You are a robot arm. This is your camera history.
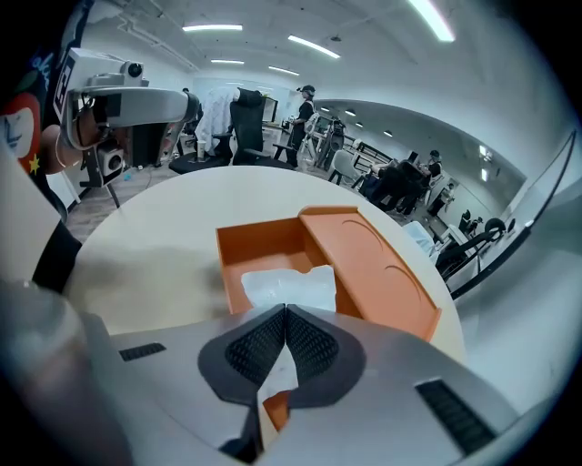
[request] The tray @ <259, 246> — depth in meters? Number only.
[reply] 0.221
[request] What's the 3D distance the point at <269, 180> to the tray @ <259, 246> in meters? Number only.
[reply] 0.325
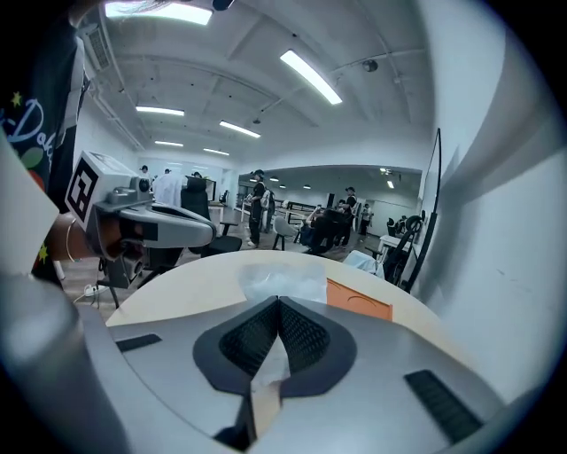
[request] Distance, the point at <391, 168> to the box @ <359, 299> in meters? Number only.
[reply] 3.107
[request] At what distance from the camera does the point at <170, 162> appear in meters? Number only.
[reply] 4.386
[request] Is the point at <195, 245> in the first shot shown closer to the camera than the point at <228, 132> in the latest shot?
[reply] yes
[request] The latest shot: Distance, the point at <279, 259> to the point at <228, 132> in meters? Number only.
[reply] 5.835
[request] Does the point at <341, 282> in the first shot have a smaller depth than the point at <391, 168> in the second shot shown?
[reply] yes
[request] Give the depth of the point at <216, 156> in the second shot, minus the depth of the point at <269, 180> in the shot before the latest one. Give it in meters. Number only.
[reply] 4.645
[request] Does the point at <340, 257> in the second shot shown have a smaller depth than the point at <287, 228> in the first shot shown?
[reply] no
